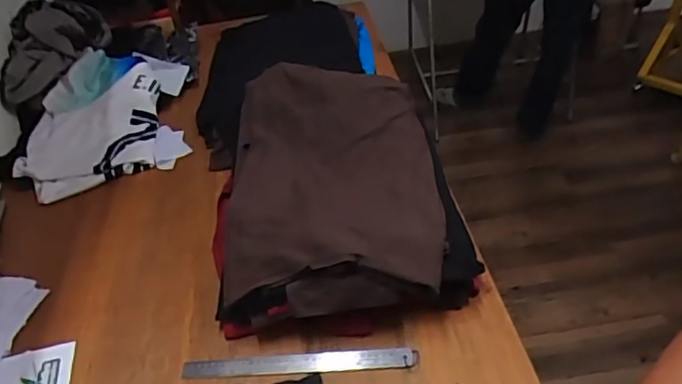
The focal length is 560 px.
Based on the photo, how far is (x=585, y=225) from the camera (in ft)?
6.633

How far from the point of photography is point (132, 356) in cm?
82.9

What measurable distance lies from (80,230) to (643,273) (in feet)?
5.599

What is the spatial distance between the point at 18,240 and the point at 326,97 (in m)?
0.626

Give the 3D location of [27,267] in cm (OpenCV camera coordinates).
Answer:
(-53.6, 12.9, 96.3)

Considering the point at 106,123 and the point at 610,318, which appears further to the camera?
the point at 610,318

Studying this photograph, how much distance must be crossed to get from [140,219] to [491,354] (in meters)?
0.686

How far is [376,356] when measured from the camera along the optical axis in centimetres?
79.0

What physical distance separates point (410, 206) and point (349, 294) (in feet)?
0.649

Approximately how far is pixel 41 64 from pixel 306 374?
93.9cm

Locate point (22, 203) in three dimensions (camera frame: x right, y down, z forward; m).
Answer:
(-0.631, 0.024, 1.116)

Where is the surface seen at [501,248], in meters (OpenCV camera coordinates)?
(0.551, 0.194, 1.932)

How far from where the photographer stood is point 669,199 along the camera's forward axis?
210.7 cm

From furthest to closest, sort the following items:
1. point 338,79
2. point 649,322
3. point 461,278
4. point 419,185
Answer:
point 649,322, point 338,79, point 419,185, point 461,278

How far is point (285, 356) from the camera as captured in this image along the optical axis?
0.799m

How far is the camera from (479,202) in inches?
83.11

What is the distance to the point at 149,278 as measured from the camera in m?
0.953

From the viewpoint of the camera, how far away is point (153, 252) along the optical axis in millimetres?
1011

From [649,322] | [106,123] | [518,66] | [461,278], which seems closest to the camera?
[461,278]

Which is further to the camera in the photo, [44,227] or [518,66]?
[518,66]

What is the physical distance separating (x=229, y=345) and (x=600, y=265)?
1.492m

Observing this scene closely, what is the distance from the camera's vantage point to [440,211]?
3.006 feet

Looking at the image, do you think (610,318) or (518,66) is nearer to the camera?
(610,318)
